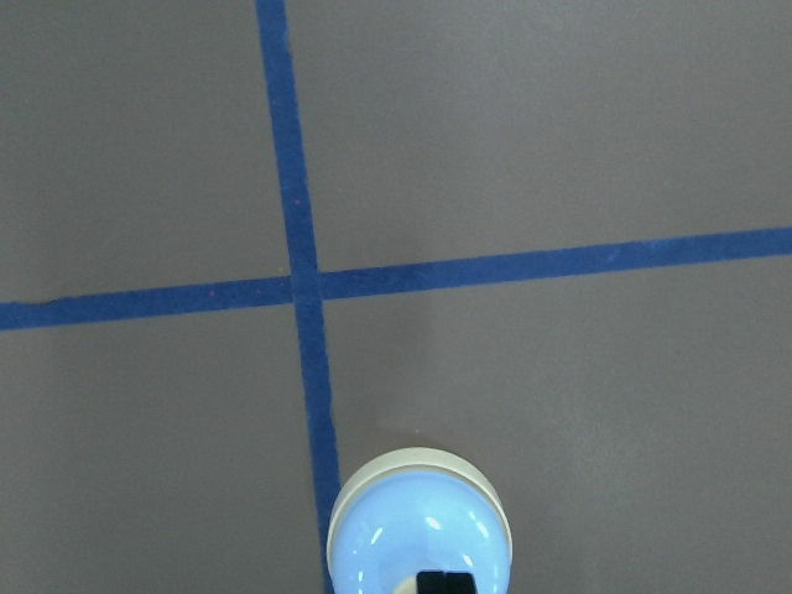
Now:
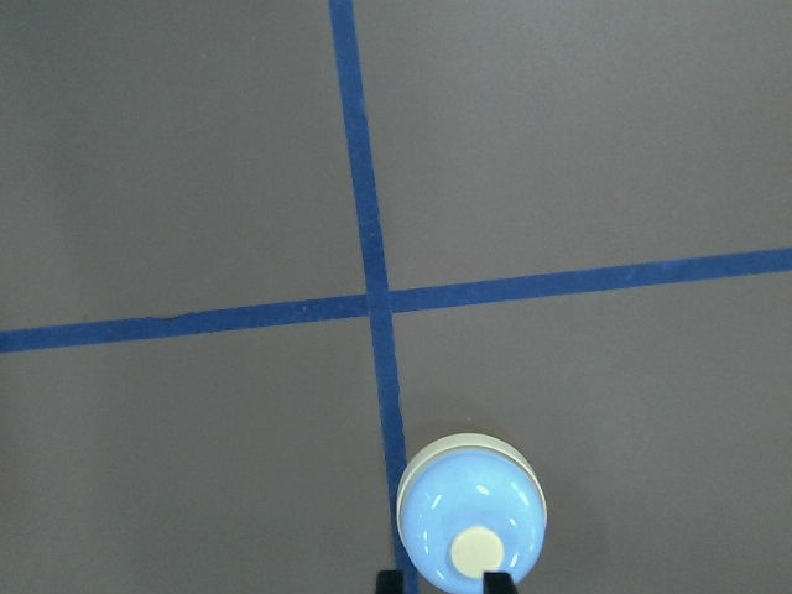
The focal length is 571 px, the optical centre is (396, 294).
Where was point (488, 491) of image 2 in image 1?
[439, 525]
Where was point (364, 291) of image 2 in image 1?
[288, 272]
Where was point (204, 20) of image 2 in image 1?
out of view
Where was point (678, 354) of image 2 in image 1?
[669, 352]
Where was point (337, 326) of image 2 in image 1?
[254, 315]
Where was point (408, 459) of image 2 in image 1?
[342, 482]
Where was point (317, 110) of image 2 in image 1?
[230, 45]
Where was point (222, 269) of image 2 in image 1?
[108, 242]
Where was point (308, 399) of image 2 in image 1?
[218, 406]
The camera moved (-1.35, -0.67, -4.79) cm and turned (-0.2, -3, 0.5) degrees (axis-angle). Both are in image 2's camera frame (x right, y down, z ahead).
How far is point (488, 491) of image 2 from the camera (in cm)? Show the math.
Same point in image 1: (439, 525)
Lens distortion: small
Corrected for the turn = (439, 525) rotated by (0.2, 3, -0.5) degrees = (471, 523)
Disparity in y = 523 - 491 = 32 px
Pixels from centre = 523 - 294 = 229 px
Depth = (focal length * move down - pixels from centre * move ahead) / disparity = (571 * (-0.67) - 229 * (-4.79)) / 32 = (-382.57 - (-1096.91)) / 32 = 714.34 / 32 = 22.3 cm
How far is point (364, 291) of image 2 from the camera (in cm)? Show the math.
Same point in image 1: (288, 272)
Lens distortion: small
Corrected for the turn = (288, 272) rotated by (0.2, 3, -0.5) degrees = (318, 271)
Disparity in x = 318 - 364 = -46 px
Pixels from centre = 318 - 396 = -78 px
Depth = (focal length * move right - pixels from centre * move ahead) / disparity = (571 * (-1.35) - (-78) * (-4.79)) / (-46) = (-770.85 - 373.62) / (-46) = -1144.47 / (-46) = 24.9 cm
